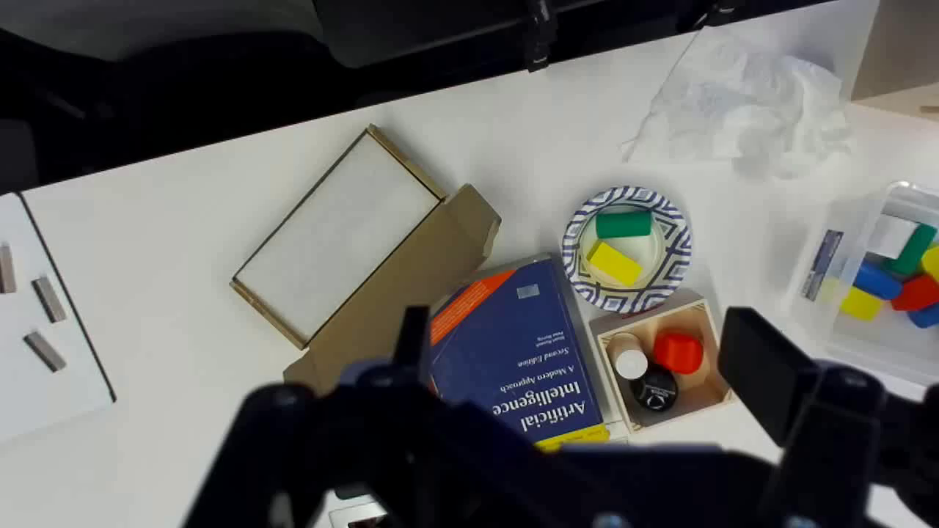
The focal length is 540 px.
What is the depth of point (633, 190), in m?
0.650
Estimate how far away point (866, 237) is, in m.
0.591
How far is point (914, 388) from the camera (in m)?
0.686
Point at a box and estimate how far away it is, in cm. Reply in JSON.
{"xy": [683, 314], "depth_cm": 67.8}
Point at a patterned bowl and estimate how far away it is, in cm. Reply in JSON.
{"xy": [660, 250], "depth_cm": 68.1}
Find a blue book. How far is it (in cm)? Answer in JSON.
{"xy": [507, 361], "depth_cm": 66.9}
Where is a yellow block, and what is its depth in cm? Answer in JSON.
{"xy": [604, 257], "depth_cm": 66.7}
